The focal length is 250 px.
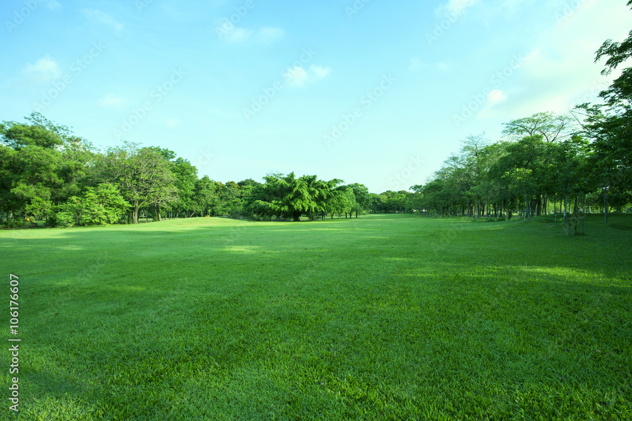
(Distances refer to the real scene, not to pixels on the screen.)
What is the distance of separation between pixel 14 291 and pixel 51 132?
41011mm

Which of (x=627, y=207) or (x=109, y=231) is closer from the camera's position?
(x=109, y=231)

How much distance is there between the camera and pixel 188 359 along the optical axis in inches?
109

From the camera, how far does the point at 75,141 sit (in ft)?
119

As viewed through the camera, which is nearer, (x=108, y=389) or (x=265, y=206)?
(x=108, y=389)

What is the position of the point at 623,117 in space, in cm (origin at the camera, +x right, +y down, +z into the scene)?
(1294, -394, 1050)

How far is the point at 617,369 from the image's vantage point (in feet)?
8.00

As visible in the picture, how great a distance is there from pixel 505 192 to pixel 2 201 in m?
57.0

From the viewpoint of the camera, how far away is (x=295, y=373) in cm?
248

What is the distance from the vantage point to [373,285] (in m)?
5.22

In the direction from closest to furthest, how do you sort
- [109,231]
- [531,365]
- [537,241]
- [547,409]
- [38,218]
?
[547,409] → [531,365] → [537,241] → [109,231] → [38,218]

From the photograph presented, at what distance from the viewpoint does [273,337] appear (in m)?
3.17

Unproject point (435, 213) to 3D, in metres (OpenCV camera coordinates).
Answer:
(33.62, 0.71, 70.44)

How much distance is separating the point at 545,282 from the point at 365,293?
151 inches

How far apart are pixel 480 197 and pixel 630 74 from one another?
28820mm

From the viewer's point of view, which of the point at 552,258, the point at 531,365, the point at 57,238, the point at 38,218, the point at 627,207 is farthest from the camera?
the point at 627,207

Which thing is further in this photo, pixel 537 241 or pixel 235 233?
pixel 235 233

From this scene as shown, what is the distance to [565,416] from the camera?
1.95 m

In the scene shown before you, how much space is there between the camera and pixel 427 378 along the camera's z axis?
7.77 feet

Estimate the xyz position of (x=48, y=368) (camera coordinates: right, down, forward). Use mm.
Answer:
(-2801, 1660, 2611)

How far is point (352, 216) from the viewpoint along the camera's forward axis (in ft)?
245

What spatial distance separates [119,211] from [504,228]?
4113 cm

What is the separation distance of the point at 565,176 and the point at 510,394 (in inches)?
785
